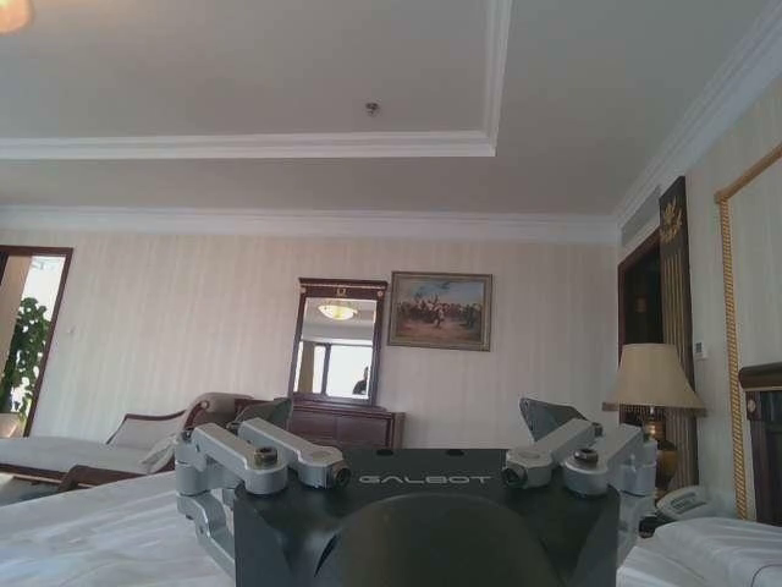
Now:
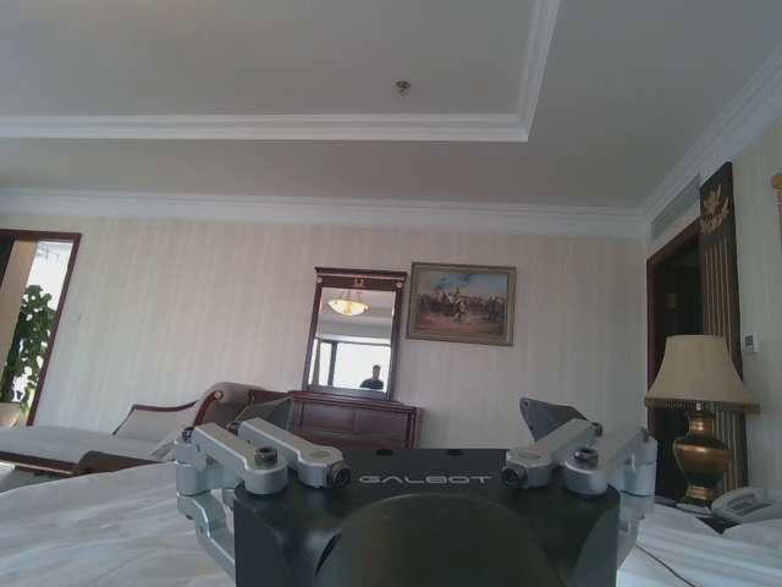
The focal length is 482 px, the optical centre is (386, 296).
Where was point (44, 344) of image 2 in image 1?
[40, 354]
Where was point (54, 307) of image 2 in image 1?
[49, 319]
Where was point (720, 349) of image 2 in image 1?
[671, 356]
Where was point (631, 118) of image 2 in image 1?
[590, 134]
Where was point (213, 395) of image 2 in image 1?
[199, 405]
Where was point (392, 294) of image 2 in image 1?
[374, 302]
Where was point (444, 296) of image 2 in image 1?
[423, 304]
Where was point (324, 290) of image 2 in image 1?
[308, 300]
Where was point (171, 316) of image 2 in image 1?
[161, 327]
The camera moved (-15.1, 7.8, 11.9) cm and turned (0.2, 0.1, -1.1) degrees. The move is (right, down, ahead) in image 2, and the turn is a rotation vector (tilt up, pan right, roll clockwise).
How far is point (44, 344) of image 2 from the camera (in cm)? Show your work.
Same point in image 1: (40, 354)
Lens distortion: small
Without the rotation = (40, 354) rotated by (-0.2, -0.1, 1.1) degrees = (38, 349)
Disparity in x = 38 − 44 = -6 px, too small to triangulate
Depth by eye ≈ 421.7 cm
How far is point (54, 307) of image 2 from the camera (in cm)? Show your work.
Same point in image 1: (49, 319)
Lens distortion: small
Without the rotation = (49, 319) rotated by (-0.2, -0.1, 1.1) degrees = (47, 314)
Disparity in x = 47 − 54 = -7 px, too small to triangulate
Depth by eye ≈ 418.4 cm
